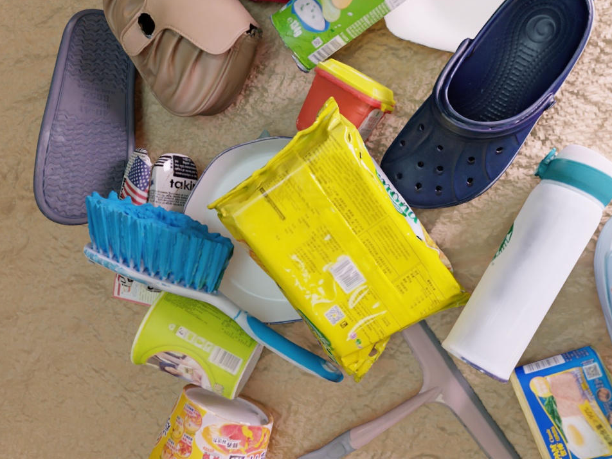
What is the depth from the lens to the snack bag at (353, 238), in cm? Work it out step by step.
Opposite edges: (274, 155), (411, 325)
Real size across the line of sight ≈ 21.0 cm
Size in the image = sqrt((411 - 274)^2 + (325 - 155)^2) = 218 px
Focal length ≈ 590 px
Distance = focal length * real size / size in the image = 590 * 21.0 / 218 = 56.8 cm
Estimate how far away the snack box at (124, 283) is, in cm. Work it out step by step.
Opposite edges: (138, 188), (129, 301)
Real size across the line of sight ≈ 14.1 cm
Size in the image = sqrt((138 - 129)^2 + (301 - 188)^2) = 113 px
Distance = focal length * real size / size in the image = 590 * 14.1 / 113 = 73.6 cm
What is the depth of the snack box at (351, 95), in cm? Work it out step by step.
Opposite edges: (312, 81), (393, 110)
Real size across the line of sight ≈ 8.9 cm
Size in the image = sqrt((393 - 312)^2 + (110 - 81)^2) = 86 px
Distance = focal length * real size / size in the image = 590 * 8.9 / 86 = 61.1 cm
